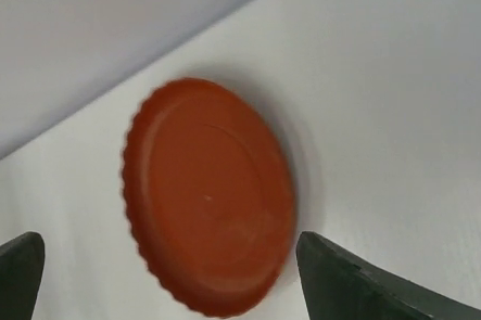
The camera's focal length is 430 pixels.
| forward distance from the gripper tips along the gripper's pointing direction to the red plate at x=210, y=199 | 10 centimetres |
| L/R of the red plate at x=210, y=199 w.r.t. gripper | Right |
